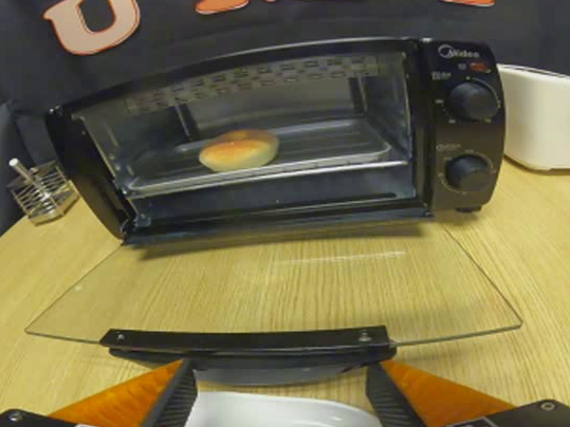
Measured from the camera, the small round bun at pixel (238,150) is 28.8 cm away.
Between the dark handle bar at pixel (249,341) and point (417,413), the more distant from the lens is the dark handle bar at pixel (249,341).
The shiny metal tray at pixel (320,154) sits 27.6 cm from the camera.
